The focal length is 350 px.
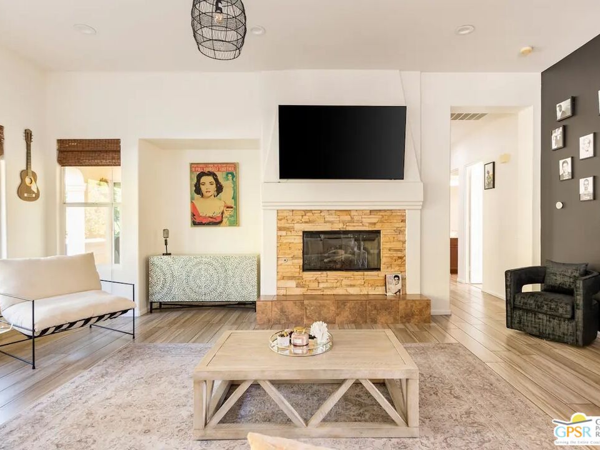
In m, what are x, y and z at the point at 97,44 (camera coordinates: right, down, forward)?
(-2.16, -1.93, 3.80)

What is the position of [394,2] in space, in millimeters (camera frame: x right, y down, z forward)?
(822, -1928, 2994)

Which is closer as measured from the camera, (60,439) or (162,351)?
(60,439)

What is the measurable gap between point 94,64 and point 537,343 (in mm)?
5742

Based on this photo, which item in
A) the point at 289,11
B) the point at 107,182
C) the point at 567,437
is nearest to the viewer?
the point at 567,437

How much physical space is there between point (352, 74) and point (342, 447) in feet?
13.0

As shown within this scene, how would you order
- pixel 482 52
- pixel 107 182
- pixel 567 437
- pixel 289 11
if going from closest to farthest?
pixel 567 437
pixel 289 11
pixel 482 52
pixel 107 182

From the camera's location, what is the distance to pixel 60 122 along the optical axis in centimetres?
453

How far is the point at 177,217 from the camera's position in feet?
17.0

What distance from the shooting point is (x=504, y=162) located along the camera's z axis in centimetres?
520

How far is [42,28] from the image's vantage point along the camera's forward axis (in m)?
3.51

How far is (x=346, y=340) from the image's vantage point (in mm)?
2330

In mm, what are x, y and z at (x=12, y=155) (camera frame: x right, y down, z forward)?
(-3211, -774, 4029)

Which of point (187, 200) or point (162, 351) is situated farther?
point (187, 200)

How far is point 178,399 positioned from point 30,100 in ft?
13.4

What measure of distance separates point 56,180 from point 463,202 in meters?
6.51

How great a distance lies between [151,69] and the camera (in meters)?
4.41

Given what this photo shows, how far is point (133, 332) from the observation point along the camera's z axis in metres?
3.57

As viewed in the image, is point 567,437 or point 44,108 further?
point 44,108

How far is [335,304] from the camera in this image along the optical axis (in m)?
4.03

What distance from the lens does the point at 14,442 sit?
1.89 meters

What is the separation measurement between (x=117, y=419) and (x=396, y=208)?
136 inches

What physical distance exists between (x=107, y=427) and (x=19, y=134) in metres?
3.70
